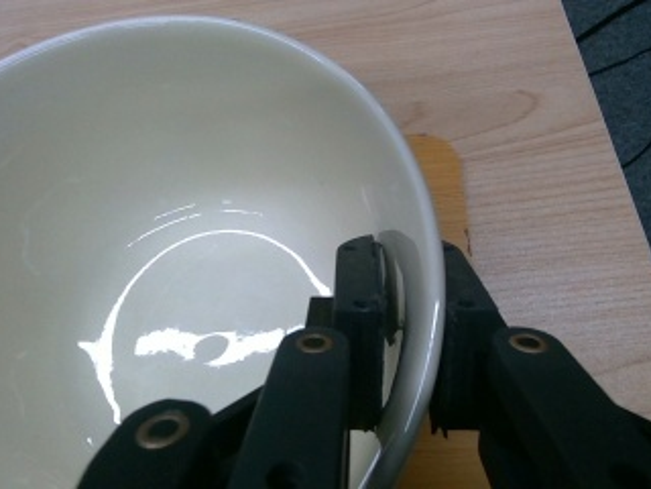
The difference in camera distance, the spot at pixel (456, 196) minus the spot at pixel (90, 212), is 3.2 centimetres.
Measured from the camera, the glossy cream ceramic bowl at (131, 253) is 12.9 centimetres away.
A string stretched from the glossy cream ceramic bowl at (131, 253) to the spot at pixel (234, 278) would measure 3.0 centimetres.
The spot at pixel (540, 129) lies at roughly 15.2 centimetres from the camera.
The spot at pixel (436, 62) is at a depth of 17.0 centimetres.
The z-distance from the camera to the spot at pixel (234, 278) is 13.0 centimetres.
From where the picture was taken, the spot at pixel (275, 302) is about 12.5 centimetres away.
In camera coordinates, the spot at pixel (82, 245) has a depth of 11.7 centimetres.
